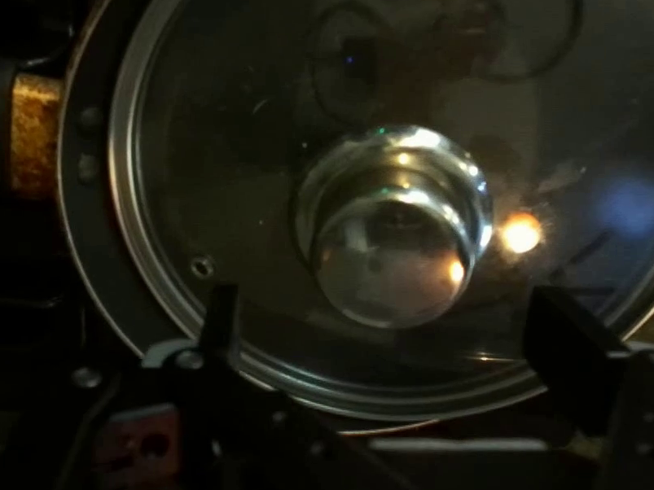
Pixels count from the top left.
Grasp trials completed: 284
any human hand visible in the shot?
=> No, none visible.
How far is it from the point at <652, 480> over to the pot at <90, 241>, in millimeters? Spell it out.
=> one hundred seventy-four millimetres
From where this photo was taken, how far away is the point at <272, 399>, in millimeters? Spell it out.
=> ninety-seven millimetres
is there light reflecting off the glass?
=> Yes, bright spots show.
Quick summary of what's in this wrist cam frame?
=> A dark pan covered by a glass lid with a shiny round knob, seen from above with black gripper fingers at the bottom of the frame.
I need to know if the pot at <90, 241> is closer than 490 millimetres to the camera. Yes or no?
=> yes
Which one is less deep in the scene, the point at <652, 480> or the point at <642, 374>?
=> the point at <652, 480>
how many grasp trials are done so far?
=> 284 grasp trials are completed.
